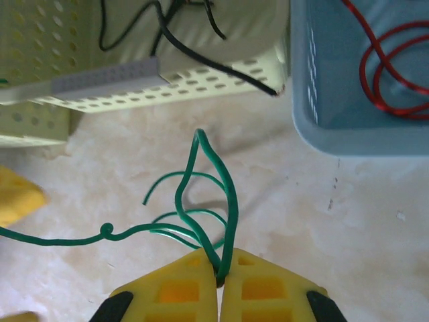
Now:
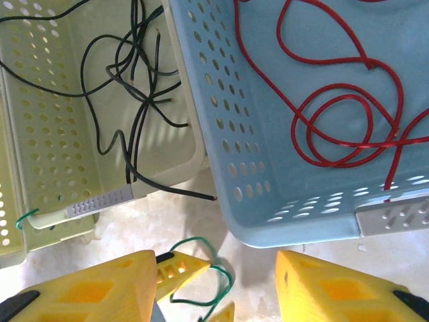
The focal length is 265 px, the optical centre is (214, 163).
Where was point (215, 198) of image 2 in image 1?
[279, 91]
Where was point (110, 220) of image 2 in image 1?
[91, 135]
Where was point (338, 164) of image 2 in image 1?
[408, 112]
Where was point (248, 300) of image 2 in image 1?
hidden
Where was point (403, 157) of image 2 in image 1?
out of view
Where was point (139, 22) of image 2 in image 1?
out of view
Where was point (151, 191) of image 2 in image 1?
[188, 68]
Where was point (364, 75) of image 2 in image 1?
out of view
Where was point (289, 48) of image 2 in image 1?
out of view
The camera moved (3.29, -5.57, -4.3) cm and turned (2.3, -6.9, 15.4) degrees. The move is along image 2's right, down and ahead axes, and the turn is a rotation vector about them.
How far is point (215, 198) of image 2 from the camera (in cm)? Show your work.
Same point in image 1: (279, 91)
Lens distortion: small
With the camera's turn undone = (279, 91) rotated by (-2.3, 6.9, -15.4) degrees = (292, 81)
Parallax in y = 81 - 198 = -117 px
Pixels from centre = 81 - 163 = -82 px
Depth = (focal length · move down - pixels from centre · move ahead) / parallax = (265 · (-5.57) - (-82) · (-4.3)) / (-117) = (-1476.05 - 352.6) / (-117) = -1828.65 / (-117) = 15.6 cm
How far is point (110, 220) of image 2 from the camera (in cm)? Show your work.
Same point in image 1: (91, 135)
Lens distortion: small
With the camera's turn undone = (91, 135) rotated by (-2.3, 6.9, -15.4) degrees = (126, 175)
Parallax in y = 175 - 220 = -45 px
Pixels from centre = 175 - 163 = 12 px
Depth = (focal length · move down - pixels from centre · move ahead) / parallax = (265 · (-5.57) - 12 · (-4.3)) / (-45) = (-1476.05 - (-51.6)) / (-45) = -1424.45 / (-45) = 31.7 cm
